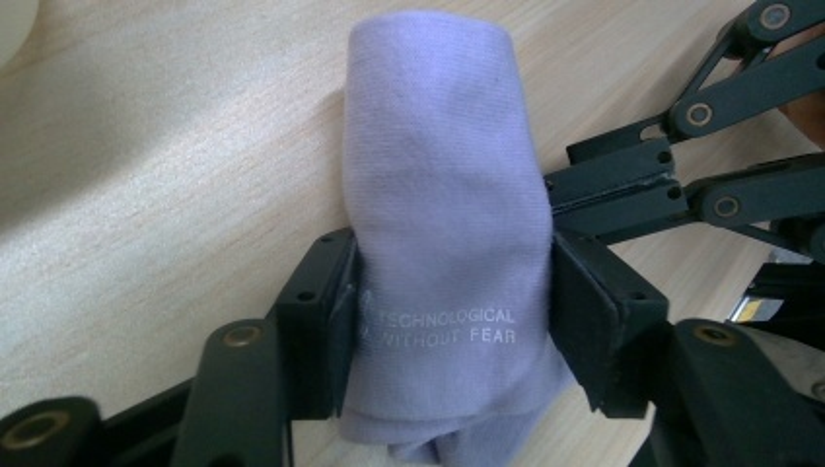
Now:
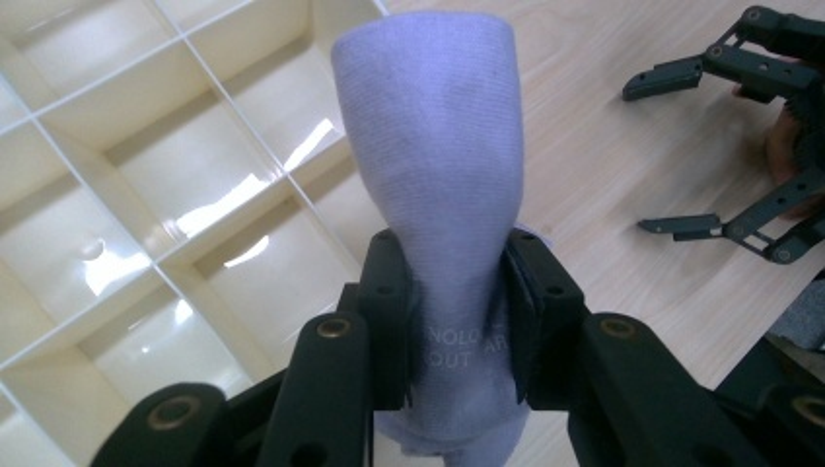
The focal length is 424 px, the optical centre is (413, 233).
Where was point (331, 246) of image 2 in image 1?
out of view
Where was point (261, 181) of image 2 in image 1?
out of view
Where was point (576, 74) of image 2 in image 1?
out of view
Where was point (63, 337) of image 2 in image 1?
out of view
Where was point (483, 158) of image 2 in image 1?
moved
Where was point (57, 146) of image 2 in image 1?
out of view
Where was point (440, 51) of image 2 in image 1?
moved
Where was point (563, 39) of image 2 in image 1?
out of view
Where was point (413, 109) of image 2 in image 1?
moved
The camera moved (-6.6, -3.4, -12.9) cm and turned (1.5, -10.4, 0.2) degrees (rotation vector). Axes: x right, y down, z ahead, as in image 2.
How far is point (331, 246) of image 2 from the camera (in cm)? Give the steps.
Match in image 1: out of view, so can't triangulate
Depth by eye ≈ 21.1 cm
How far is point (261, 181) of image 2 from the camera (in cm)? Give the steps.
Match in image 1: out of view, so can't triangulate
Depth by eye ≈ 20.5 cm
